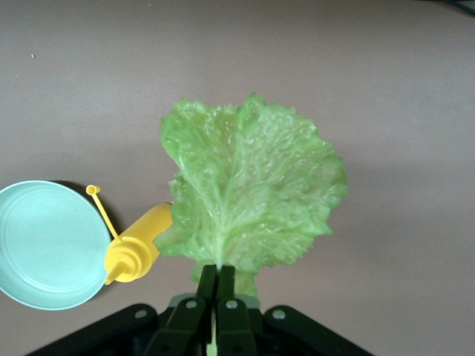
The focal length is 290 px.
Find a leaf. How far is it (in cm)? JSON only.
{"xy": [248, 189], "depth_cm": 15.9}
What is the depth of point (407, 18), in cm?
37.2
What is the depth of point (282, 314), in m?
0.107
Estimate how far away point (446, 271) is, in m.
0.426
